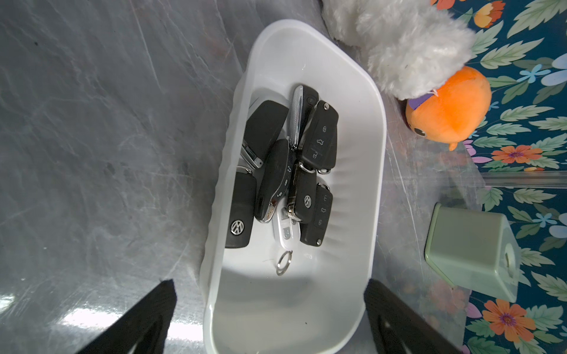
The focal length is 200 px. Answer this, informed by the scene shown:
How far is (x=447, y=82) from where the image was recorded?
285 millimetres

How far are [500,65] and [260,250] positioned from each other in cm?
56.9

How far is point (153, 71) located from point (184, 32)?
43 millimetres

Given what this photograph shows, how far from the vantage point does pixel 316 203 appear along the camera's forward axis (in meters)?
0.22

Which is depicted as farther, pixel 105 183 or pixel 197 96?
pixel 197 96

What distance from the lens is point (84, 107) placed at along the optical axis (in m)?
0.14

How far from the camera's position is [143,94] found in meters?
0.15

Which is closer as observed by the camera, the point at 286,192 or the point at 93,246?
the point at 93,246

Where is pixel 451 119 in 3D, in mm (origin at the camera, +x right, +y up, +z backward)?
(264, 81, -294)

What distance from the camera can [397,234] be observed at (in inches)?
13.89

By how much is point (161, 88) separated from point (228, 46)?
0.246 ft

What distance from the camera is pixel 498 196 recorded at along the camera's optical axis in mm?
649

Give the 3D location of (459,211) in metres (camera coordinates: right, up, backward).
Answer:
(0.382, -0.064, -0.406)

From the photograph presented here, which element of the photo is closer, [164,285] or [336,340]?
[164,285]

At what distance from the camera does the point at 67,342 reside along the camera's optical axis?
0.13 meters

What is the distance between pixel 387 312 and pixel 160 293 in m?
0.09

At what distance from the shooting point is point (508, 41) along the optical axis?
0.35 m
